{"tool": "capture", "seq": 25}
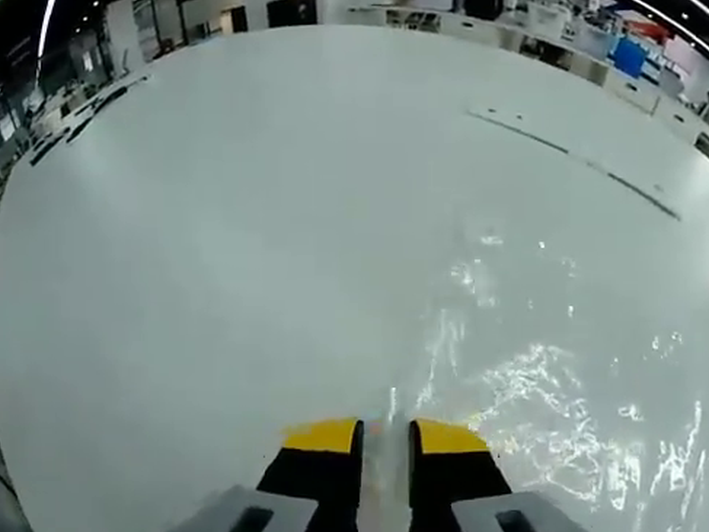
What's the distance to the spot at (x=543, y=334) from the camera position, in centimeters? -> ~14.9 cm
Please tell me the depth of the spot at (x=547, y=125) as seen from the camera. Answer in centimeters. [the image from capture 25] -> ~32.3 cm
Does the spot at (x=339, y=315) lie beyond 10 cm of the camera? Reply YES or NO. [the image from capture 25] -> YES
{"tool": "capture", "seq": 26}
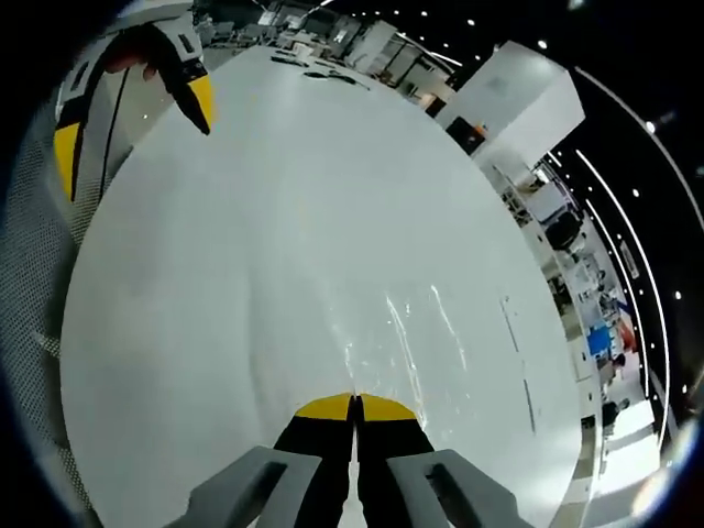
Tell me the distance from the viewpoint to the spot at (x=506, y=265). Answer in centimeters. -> ~49.0 cm
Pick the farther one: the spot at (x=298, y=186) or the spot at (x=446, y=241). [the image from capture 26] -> The spot at (x=446, y=241)
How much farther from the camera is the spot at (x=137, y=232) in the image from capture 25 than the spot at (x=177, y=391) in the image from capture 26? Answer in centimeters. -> 11.1 cm
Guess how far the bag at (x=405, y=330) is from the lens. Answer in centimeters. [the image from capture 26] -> ~22.7 cm
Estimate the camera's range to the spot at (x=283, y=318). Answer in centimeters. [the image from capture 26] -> ~17.2 cm
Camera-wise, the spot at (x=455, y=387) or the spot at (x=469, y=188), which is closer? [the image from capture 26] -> The spot at (x=455, y=387)
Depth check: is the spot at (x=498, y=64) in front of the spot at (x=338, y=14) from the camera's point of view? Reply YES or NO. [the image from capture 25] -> YES
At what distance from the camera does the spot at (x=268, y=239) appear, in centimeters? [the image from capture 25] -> ~20.2 cm
